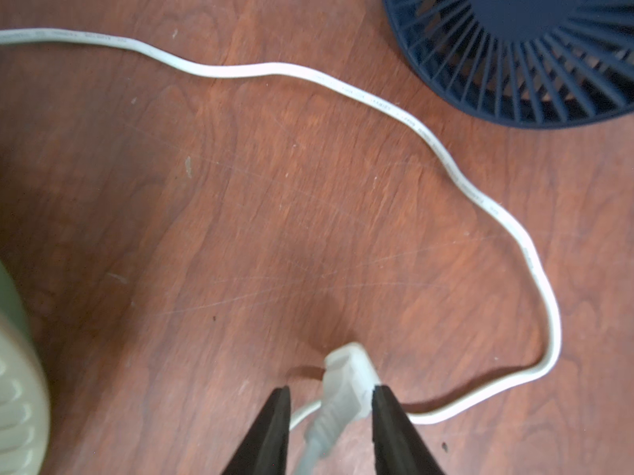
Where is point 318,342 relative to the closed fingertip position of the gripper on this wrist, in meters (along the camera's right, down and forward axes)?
(-0.006, 0.000, 0.042)

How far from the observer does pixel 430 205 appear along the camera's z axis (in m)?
0.145

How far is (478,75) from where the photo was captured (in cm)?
14.8

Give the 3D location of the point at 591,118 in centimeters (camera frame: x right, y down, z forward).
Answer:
(12.6, -5.1, 11.2)

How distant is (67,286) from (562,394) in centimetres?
26.1

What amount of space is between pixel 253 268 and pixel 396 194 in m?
0.086

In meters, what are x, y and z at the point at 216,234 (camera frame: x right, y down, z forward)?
(-0.051, -0.002, 0.142)

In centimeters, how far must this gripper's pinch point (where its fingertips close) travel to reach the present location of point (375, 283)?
5.8

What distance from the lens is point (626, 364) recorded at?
0.137m

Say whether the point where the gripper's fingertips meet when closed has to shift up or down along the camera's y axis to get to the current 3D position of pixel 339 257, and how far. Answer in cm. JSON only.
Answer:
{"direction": "up", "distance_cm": 4.1}

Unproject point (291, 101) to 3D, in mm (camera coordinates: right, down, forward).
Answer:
(-14, -70, 149)

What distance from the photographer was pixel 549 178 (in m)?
0.144

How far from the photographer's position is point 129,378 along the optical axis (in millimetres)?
136

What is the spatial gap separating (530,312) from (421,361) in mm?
67

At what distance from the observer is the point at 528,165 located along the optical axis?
0.145 meters

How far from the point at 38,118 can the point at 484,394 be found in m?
0.264

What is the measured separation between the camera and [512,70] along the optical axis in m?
0.135

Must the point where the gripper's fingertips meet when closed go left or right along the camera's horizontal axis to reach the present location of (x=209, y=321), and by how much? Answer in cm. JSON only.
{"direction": "left", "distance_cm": 6.1}

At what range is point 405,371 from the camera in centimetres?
13.6

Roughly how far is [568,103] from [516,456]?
173mm

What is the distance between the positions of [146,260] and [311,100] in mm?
117

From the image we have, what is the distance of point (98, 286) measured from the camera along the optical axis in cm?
13.7
